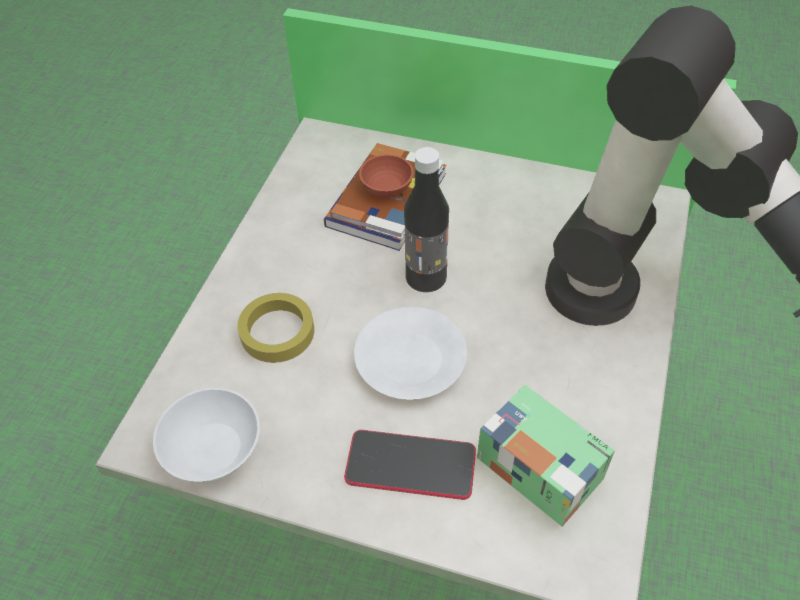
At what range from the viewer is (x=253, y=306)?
44.17 inches

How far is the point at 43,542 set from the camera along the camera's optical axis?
1.568 meters

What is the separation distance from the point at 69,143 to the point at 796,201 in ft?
6.519

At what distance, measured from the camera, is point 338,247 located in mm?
1220

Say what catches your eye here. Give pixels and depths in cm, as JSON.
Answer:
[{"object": "box", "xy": [543, 454], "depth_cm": 91.7}, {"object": "bottle", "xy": [426, 226], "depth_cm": 105.6}]

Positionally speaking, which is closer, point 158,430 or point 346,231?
point 158,430

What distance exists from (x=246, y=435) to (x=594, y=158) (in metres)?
0.695

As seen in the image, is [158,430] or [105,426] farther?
[105,426]

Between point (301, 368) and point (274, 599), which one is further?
point (274, 599)

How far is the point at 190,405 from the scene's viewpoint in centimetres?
102.0

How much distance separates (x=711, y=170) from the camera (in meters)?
0.941

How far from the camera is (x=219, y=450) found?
1006 millimetres

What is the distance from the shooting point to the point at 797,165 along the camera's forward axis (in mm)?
2184

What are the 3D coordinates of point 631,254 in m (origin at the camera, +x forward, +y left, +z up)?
(1.022, -0.292, 0.057)

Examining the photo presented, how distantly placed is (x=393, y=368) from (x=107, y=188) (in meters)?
1.410

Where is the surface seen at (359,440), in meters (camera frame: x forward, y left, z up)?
(1.006, 0.050, -0.174)

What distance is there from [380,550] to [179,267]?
1249 mm

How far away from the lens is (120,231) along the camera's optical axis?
2084 mm
